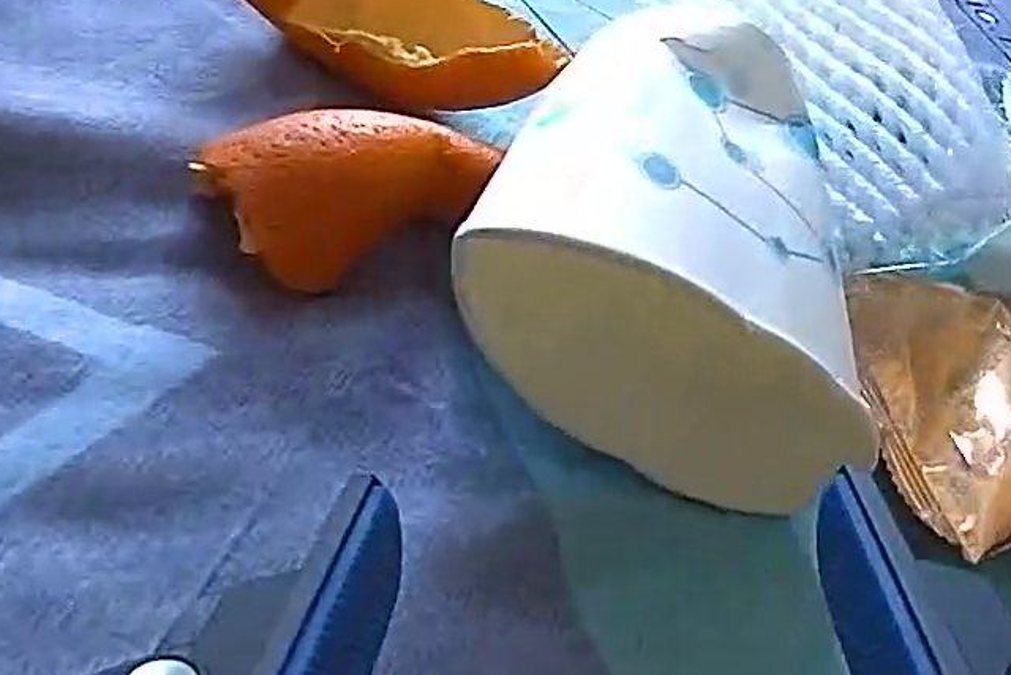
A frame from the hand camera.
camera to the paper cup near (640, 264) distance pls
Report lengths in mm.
roughly 134 mm

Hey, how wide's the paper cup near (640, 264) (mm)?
roughly 63 mm

